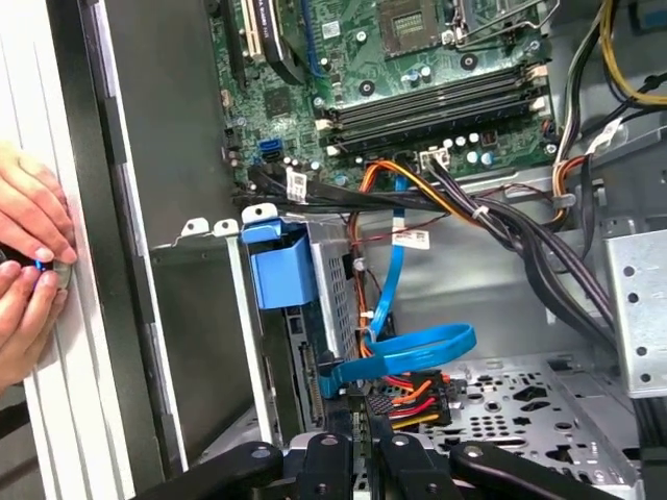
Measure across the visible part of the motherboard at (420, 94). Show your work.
Actual span ≈ 24.3 cm
Opposite edges: (221, 94), (548, 94)
Span in the image = 548 - 221 = 327 px
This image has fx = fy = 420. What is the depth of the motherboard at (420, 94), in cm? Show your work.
Distance = focal length · actual span / span in the image = 420 · 24.3 / 327 = 31.2 cm
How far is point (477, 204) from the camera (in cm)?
25.1
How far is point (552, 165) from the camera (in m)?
0.293
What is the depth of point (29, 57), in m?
0.413
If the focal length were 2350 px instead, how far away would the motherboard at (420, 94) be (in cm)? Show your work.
Distance = focal length · actual span / span in the image = 2350 · 24.3 / 327 = 174.6 cm
